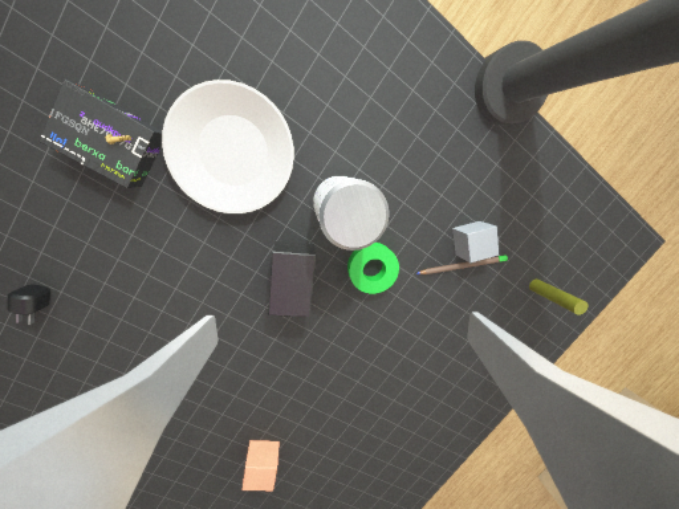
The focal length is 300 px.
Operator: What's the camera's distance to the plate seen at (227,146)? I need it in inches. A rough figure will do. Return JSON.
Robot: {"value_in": 14}
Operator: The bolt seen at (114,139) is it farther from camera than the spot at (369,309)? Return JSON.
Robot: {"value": false}
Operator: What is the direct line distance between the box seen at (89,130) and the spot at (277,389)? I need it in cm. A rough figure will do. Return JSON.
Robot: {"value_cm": 40}
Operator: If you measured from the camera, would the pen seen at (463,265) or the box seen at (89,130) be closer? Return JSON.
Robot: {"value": "box"}
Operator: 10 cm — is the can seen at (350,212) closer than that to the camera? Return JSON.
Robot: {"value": false}
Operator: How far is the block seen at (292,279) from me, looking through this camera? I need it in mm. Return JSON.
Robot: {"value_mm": 354}
